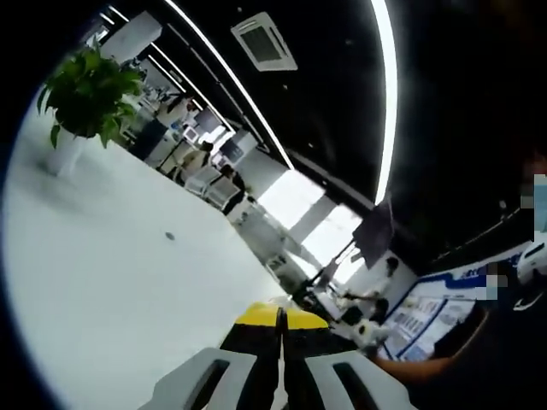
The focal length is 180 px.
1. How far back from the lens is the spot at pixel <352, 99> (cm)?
200.0 centimetres.
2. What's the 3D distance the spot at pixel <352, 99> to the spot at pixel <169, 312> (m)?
2.876 metres.
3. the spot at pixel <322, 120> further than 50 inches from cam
Yep.
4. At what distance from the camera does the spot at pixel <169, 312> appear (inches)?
11.4 inches.
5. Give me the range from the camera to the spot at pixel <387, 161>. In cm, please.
193.4 centimetres.
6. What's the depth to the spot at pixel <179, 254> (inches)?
19.5 inches.
